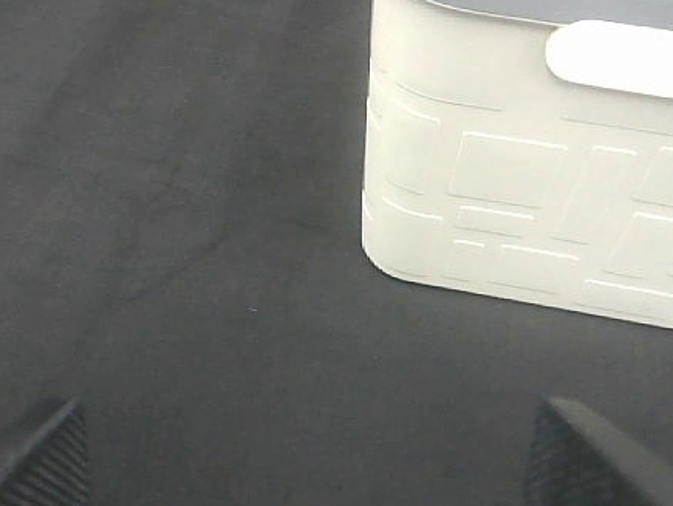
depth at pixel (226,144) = 21.2 in
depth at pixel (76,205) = 19.4 in
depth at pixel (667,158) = 13.6 in
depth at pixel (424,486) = 15.0 in
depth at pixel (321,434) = 15.6 in
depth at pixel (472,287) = 17.8 in
